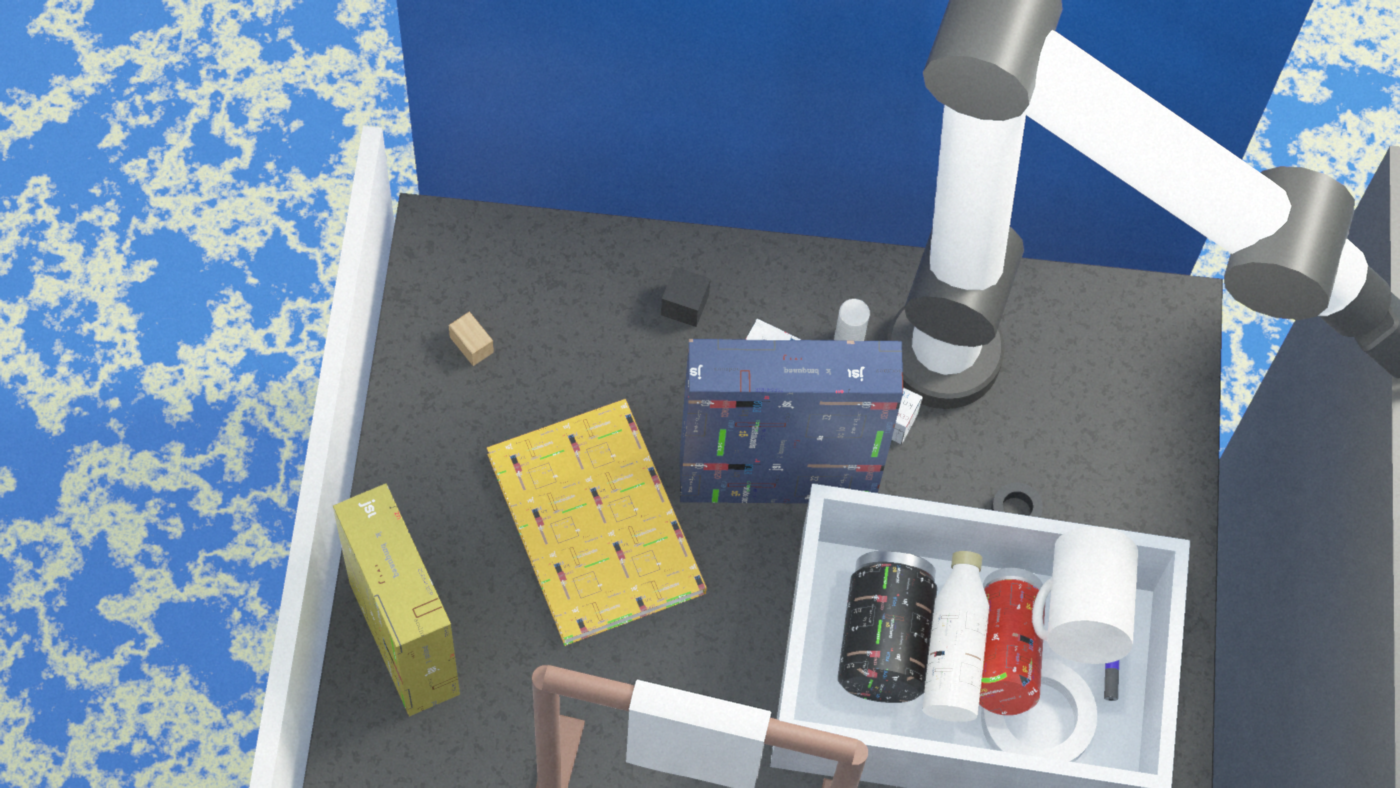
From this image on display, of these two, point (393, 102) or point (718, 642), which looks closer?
point (718, 642)

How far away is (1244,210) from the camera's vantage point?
7.869ft

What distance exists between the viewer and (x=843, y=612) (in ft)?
9.165

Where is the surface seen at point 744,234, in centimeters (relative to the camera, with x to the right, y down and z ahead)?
(4.9, -17.4, 297.3)

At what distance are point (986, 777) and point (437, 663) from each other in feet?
1.788

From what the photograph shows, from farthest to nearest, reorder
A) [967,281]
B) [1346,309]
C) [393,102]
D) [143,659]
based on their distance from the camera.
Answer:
[393,102]
[143,659]
[967,281]
[1346,309]

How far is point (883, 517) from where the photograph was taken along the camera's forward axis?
274.1cm

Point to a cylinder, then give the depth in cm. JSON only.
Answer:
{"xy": [852, 321], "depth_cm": 285.7}

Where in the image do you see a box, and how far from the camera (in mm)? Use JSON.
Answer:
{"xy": [786, 418], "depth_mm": 2644}

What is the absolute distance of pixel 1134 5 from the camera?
273.6 cm

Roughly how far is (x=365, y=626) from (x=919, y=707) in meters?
0.568

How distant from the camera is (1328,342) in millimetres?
2889

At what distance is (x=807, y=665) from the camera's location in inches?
108.99

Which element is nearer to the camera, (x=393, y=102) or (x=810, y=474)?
(x=810, y=474)

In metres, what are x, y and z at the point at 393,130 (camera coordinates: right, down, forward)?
(-0.441, -0.379, 3.918)

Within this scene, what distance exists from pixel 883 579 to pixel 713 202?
65.2 cm

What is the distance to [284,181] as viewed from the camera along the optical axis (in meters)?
3.877

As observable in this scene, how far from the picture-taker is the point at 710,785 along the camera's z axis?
2716 mm

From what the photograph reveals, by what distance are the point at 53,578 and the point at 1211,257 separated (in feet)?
5.475
